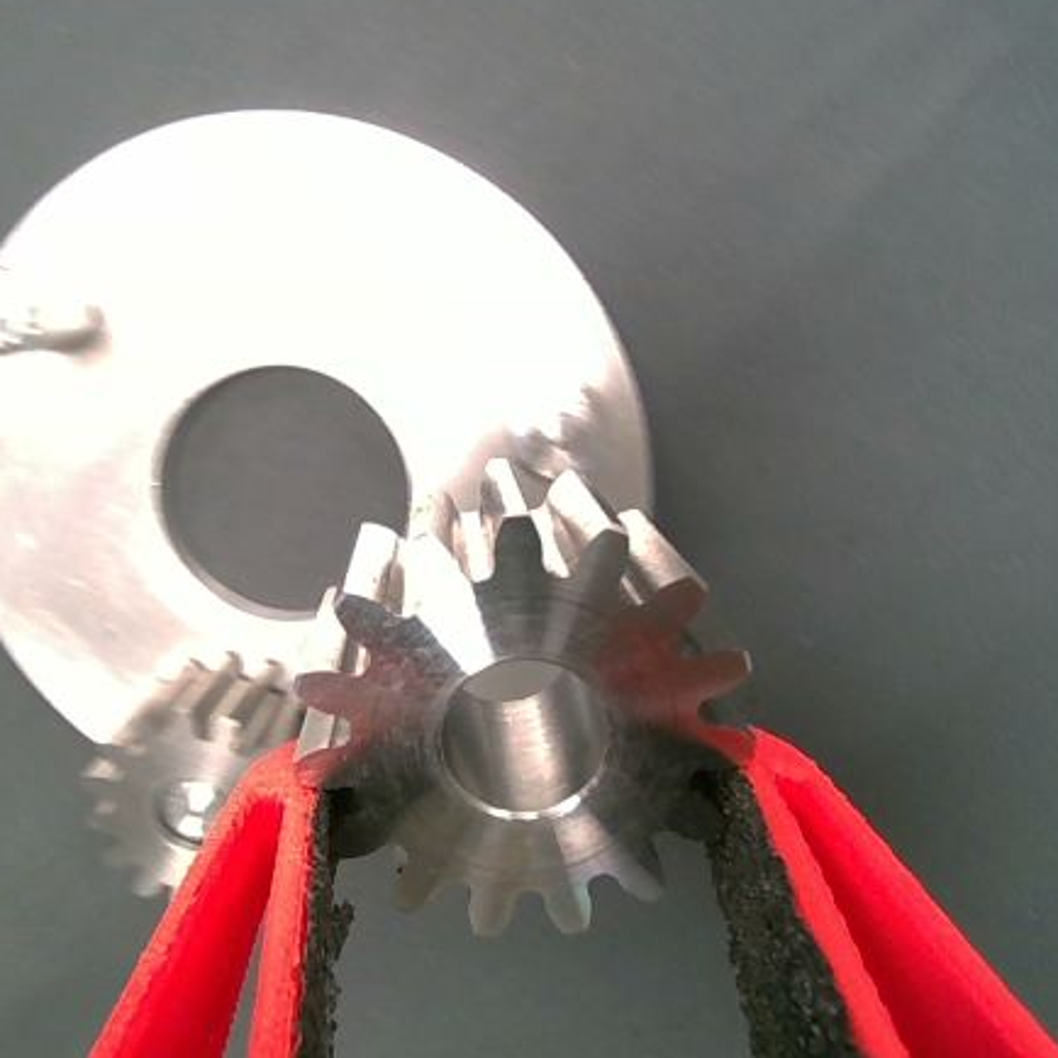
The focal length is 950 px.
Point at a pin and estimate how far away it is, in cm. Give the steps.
Location: (13, 310)
Endpoints: (26, 274), (26, 352)
Size in the image = 352 - 274 = 78 px
True size: about 1.2 cm
Depth = focal length * true size / size in the image = 950 * 1.2 / 78 = 14.6 cm
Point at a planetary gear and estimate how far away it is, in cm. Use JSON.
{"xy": [522, 720], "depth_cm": 9.3}
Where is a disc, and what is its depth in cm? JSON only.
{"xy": [257, 249], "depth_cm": 16.5}
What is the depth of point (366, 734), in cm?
8.3
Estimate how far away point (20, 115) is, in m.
0.17
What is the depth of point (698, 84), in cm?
15.6
